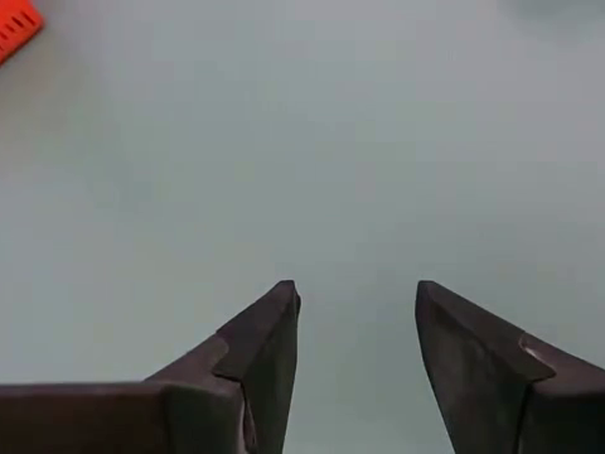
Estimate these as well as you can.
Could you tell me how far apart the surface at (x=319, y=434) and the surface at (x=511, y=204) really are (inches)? 5.1
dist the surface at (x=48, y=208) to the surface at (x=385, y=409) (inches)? 8.8
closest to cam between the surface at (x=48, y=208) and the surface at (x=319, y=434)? surface at (x=319, y=434)
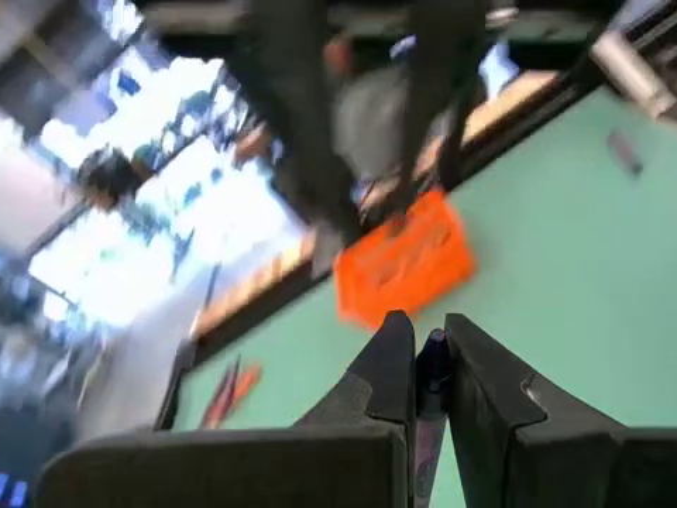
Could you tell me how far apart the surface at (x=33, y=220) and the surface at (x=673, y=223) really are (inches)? 153.1
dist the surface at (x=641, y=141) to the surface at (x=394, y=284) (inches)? 11.3
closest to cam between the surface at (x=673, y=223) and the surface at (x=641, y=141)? surface at (x=673, y=223)
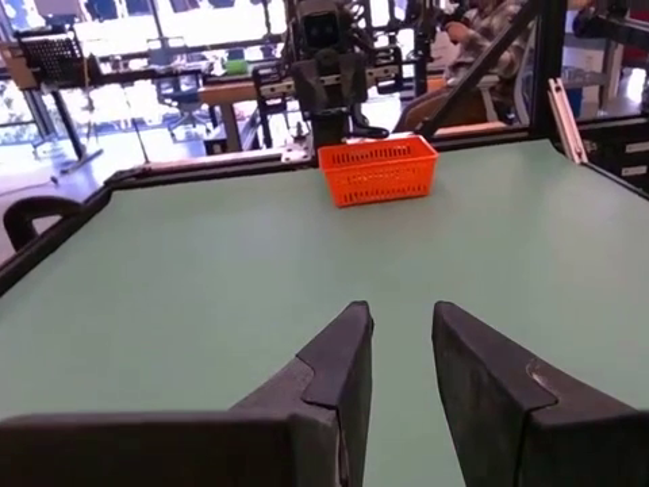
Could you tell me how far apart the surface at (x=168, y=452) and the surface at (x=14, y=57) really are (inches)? 172.0
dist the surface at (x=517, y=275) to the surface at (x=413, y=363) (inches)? 5.8
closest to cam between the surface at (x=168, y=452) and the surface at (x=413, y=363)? surface at (x=168, y=452)
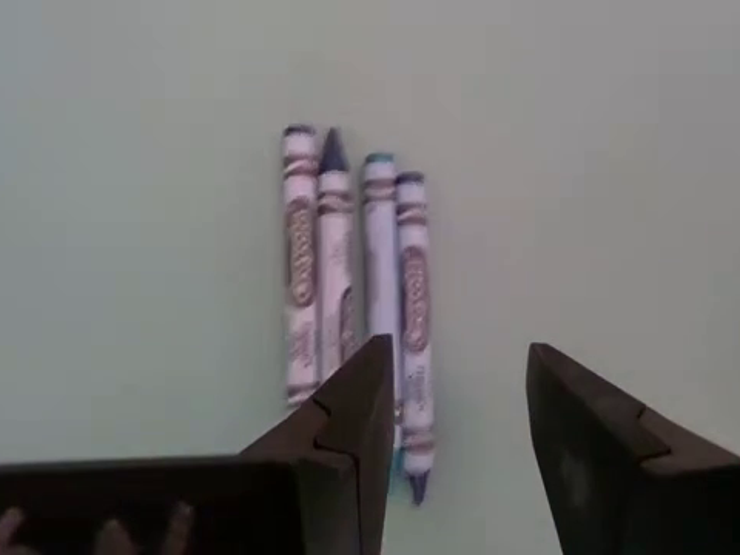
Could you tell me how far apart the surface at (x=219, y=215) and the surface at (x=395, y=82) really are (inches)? 2.5
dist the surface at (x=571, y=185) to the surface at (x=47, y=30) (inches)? 6.0
